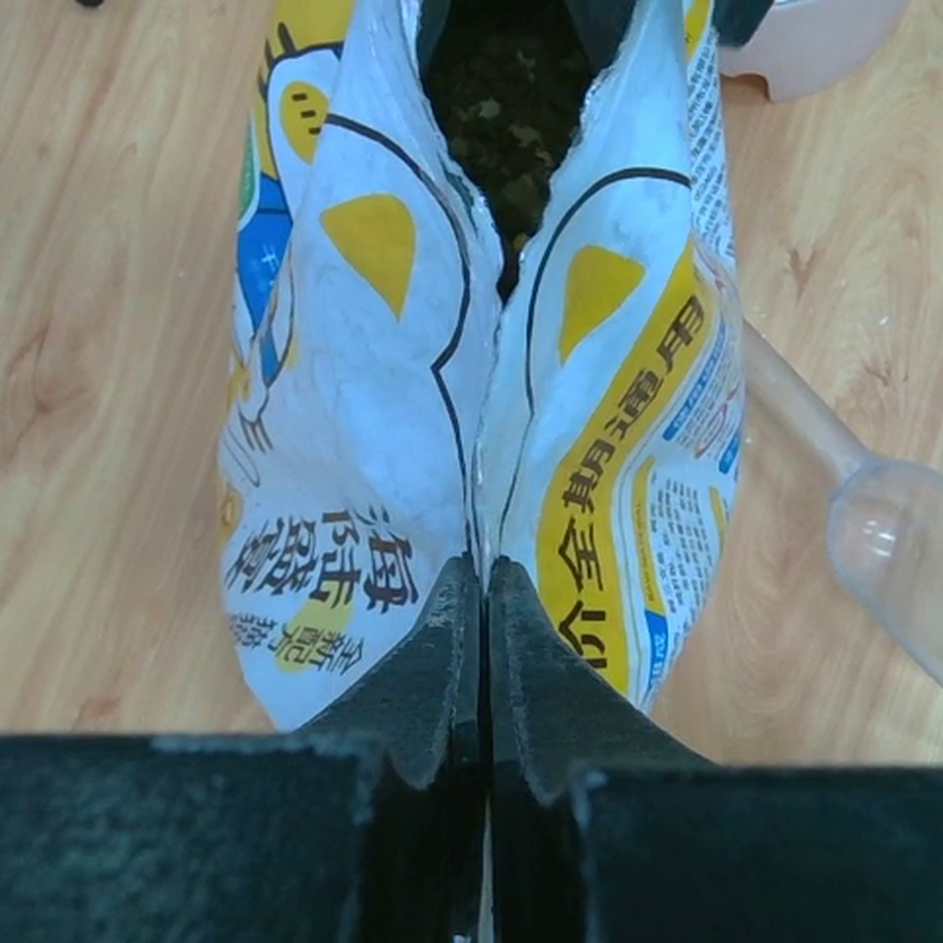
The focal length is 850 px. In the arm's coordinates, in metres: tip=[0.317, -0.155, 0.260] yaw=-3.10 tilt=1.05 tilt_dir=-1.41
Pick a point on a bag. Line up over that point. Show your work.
Bag: at (458, 421)
Spot straight below the gripper: (591, 598)
Error right in the picture ≈ -0.004 m
Error up in the picture ≈ 0.026 m
Picture right, in the arm's axes = (cos(yaw), sin(yaw)) = (cos(-3.10), sin(-3.10)) = (-0.999, -0.042)
Picture up, in the arm's axes = (-sin(yaw), cos(yaw)) = (0.042, -0.999)
Move = error right × picture right + error up × picture up = -0.004 × (-0.999, -0.042) + 0.026 × (0.042, -0.999) = (0.005, -0.026) m
Goal = tip + move = (0.317, -0.155) + (0.005, -0.026) = (0.322, -0.181) m
Length of the move = √(0.005² + (-0.026)²) = 0.026 m
Already lined up (within 0.02 m)? 0.026 ≥ 0.02, so no
